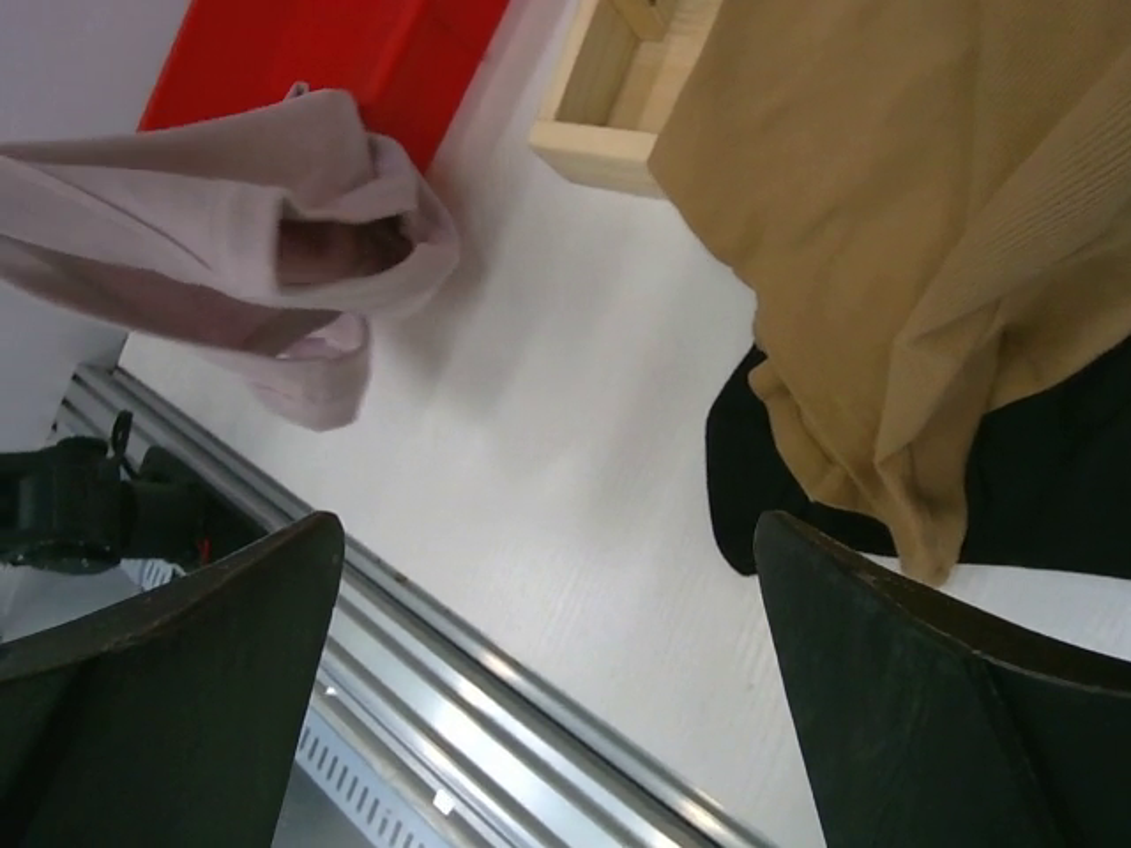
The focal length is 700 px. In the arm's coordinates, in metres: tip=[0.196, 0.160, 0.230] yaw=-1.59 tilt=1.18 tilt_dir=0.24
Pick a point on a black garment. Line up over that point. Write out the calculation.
Black garment: pixel (1050, 458)
Going straight down, the gripper lands at: (791, 563)
Offset right in the image ≈ 0.107 m
Offset up in the image ≈ 0.036 m
Image right, in the arm's axes = (cos(yaw), sin(yaw)) = (cos(-1.59), sin(-1.59)) = (-0.019, -1.000)
Image up, in the arm's axes = (-sin(yaw), cos(yaw)) = (1.000, -0.019)
Move = offset right * image right + offset up * image up = 0.107 * (-0.019, -1.000) + 0.036 * (1.000, -0.019) = (0.034, -0.108) m
New position = tip + move = (0.196, 0.160) + (0.034, -0.108) = (0.230, 0.052) m
Distance to move = sqrt(0.034^2 + (-0.108)^2) = 0.113 m
Lined up already (within 0.02 m)? 0.113 >= 0.02, so no
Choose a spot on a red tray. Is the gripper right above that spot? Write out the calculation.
Red tray: pixel (407, 57)
Going straight down, the gripper lands at: (791, 563)
Offset right in the image ≈ -0.203 m
Offset up in the image ≈ 0.321 m
Image right, in the arm's axes = (cos(yaw), sin(yaw)) = (cos(-1.59), sin(-1.59)) = (-0.019, -1.000)
Image up, in the arm's axes = (-sin(yaw), cos(yaw)) = (1.000, -0.019)
Move = offset right * image right + offset up * image up = -0.203 * (-0.019, -1.000) + 0.321 * (1.000, -0.019) = (0.325, 0.197) m
New position = tip + move = (0.196, 0.160) + (0.325, 0.197) = (0.521, 0.357) m
Distance to move = sqrt(0.325^2 + 0.197^2) = 0.380 m
Lined up (within 0.02 m)? 0.380 >= 0.02, so no
